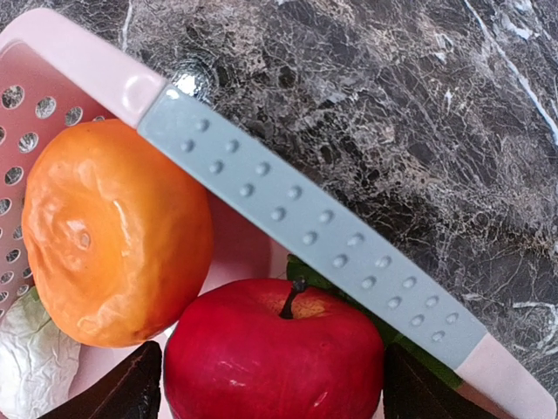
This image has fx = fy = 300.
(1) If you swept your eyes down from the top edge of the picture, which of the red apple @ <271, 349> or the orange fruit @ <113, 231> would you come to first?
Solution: the orange fruit
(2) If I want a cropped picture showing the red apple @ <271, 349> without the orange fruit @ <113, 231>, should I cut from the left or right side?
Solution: left
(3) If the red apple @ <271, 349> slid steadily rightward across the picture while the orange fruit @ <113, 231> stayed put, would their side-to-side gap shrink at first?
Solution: no
